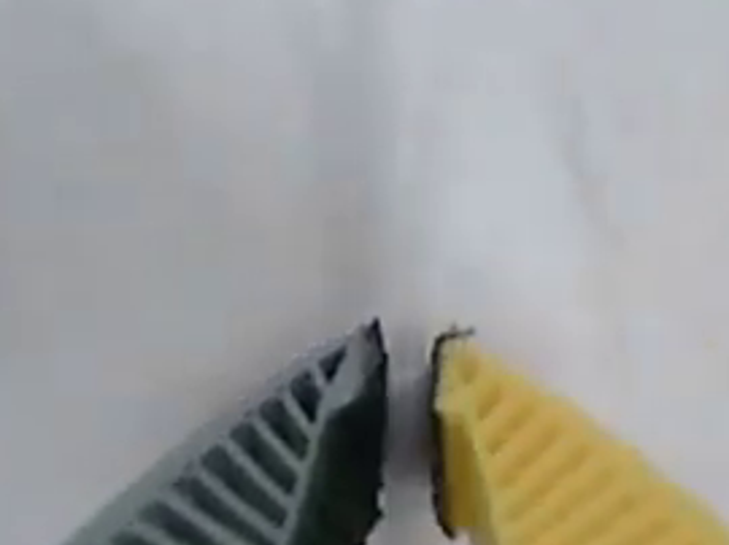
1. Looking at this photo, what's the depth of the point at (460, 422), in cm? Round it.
Looks like 12 centimetres.
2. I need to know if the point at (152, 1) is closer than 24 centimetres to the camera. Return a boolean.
true
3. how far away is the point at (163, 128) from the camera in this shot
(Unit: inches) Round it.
It's roughly 5 inches from the lens.
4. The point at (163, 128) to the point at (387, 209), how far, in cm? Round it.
Best guess: 3 centimetres.
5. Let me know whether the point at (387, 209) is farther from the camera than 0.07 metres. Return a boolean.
true
